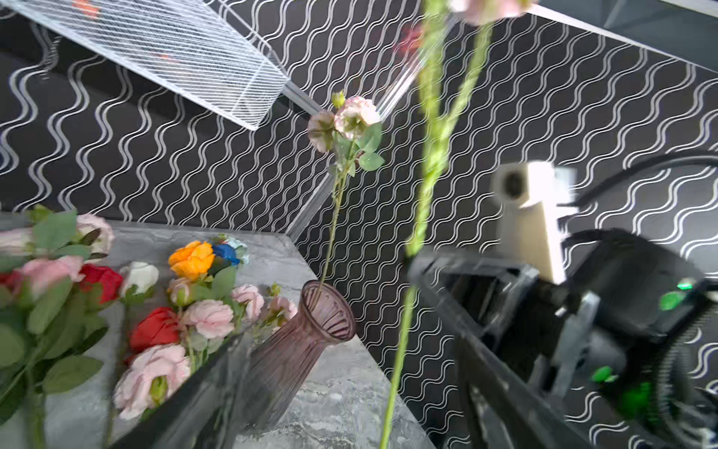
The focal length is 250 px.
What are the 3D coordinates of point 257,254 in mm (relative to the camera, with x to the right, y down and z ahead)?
(-269, 114, 702)

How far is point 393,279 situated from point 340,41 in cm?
61.0

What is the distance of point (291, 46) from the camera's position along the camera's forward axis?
1.748 ft

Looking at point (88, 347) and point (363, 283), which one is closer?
point (88, 347)

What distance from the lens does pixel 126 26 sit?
27.0 cm

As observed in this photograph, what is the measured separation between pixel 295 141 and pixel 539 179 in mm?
626

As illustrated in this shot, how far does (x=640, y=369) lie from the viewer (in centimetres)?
20.0

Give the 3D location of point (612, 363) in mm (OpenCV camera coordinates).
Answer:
(209, 115, 203)

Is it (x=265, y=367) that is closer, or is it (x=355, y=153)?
(x=265, y=367)

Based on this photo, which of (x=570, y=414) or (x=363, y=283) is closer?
(x=570, y=414)

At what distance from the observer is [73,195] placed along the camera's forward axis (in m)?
0.441

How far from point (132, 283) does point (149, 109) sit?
0.279m

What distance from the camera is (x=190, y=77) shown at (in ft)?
1.087

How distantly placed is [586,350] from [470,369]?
187 mm

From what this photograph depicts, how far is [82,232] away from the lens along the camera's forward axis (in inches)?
14.64

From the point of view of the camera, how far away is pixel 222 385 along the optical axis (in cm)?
7.5

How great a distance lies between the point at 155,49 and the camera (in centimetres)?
29.5

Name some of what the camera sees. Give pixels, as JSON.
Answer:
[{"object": "ribbed purple glass vase", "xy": [303, 341]}]
